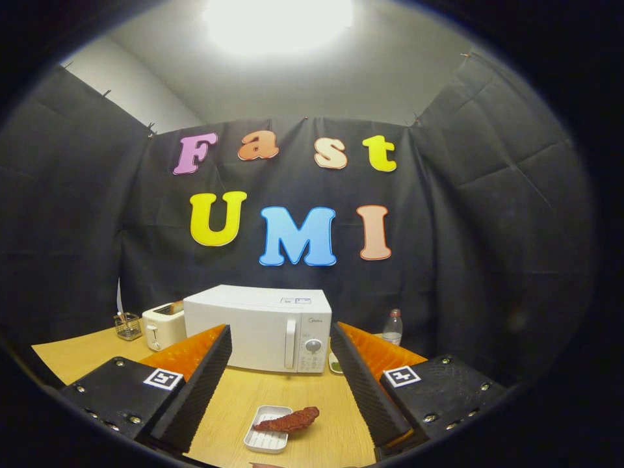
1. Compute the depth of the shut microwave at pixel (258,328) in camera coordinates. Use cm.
46.1
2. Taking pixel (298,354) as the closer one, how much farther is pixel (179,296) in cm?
40.7
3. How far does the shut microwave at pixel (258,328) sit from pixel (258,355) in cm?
9.8
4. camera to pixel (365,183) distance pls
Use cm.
105.3
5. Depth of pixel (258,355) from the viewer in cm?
45.9
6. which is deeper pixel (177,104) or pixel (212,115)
pixel (212,115)
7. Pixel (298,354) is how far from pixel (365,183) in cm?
93.0
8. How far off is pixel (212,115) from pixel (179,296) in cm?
273.9
